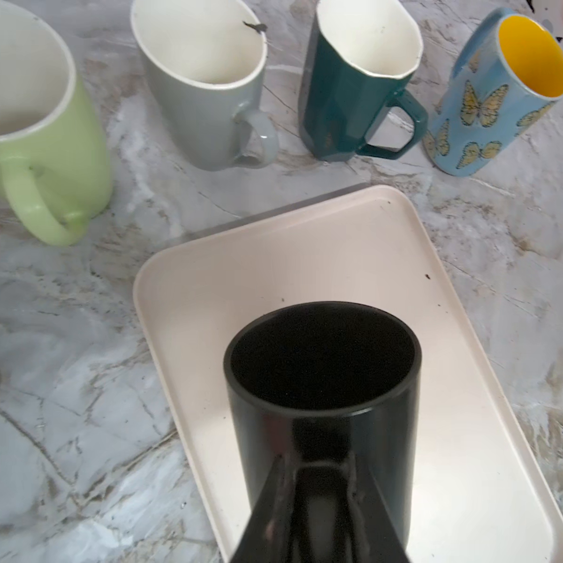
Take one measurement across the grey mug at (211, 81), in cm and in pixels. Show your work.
True span ≈ 7.4 cm
Edges: (150, 88), (263, 76)
Span in pixels = sqrt((263 - 150)^2 + (88 - 76)^2) = 114 px
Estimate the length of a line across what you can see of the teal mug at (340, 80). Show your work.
True span ≈ 8.5 cm
Edges: (302, 80), (409, 80)
Span in pixels = 409 - 302 = 107 px
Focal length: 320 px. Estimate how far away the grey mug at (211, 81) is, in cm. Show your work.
Depth = focal length * true span / span in pixels = 320 * 7.4 / 114 = 20.8 cm
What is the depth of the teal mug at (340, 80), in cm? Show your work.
Depth = focal length * true span / span in pixels = 320 * 8.5 / 107 = 25.4 cm
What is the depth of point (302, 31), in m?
0.362
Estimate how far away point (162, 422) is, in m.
0.229
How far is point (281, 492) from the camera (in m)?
0.071
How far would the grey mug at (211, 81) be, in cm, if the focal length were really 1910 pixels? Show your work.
Depth = focal length * true span / span in pixels = 1910 * 7.4 / 114 = 124.0 cm
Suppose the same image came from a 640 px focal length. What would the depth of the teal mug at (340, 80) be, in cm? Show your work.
Depth = focal length * true span / span in pixels = 640 * 8.5 / 107 = 50.8 cm
